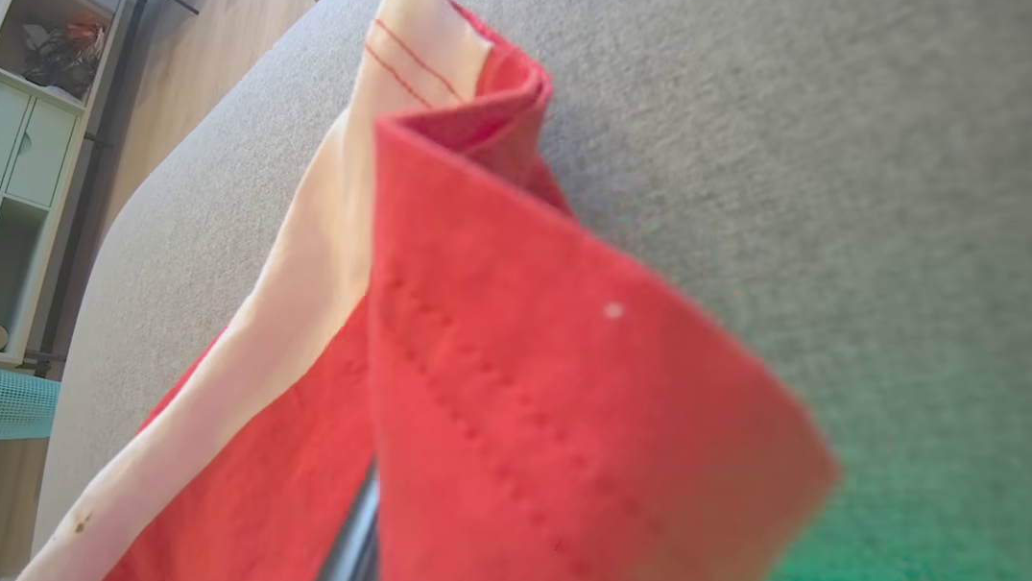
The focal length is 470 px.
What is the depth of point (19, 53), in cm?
185.0
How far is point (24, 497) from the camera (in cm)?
164.4
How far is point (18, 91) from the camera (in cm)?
165.2
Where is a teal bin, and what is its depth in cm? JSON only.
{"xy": [11, 401], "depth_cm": 140.6}
